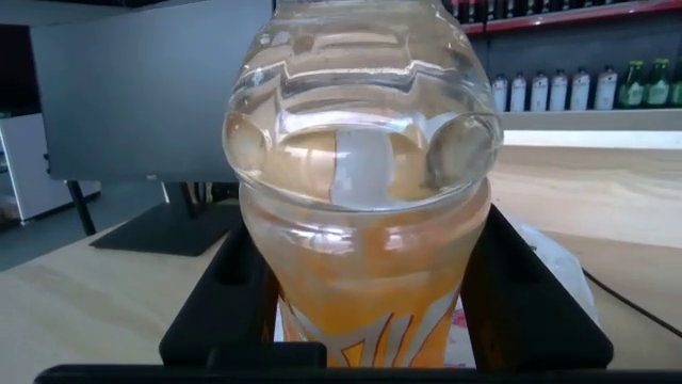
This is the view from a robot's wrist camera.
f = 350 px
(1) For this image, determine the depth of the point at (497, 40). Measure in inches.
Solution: Approx. 71.0 inches.
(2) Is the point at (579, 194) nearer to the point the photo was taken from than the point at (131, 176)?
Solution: Yes.
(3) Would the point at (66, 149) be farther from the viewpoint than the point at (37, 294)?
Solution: Yes.
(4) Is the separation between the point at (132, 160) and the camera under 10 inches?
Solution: No.
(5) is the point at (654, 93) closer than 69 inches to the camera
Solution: Yes.
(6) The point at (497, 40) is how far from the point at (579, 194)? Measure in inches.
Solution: Approx. 62.9 inches.
